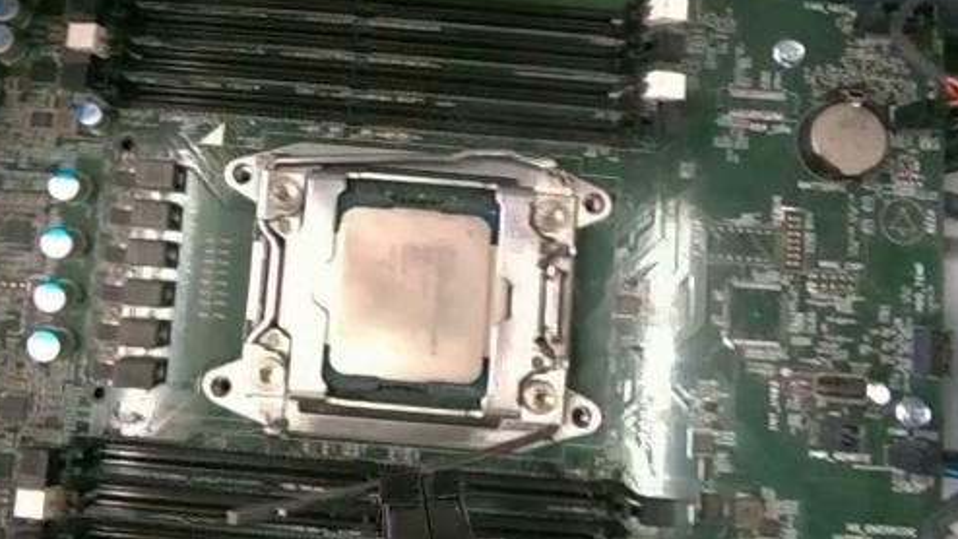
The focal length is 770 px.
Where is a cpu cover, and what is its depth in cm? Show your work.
Position in the image: (538, 241)
Edge pixels: (252, 288), (569, 305)
Span in the image = sqrt((569 - 252)**2 + (305 - 288)**2) = 317 px
True span ~ 8.2 cm
Distance = focal length * true span / span in the image = 770 * 8.2 / 317 = 19.9 cm
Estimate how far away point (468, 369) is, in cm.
19.3
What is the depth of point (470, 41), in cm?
20.8
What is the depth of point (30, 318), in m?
0.201
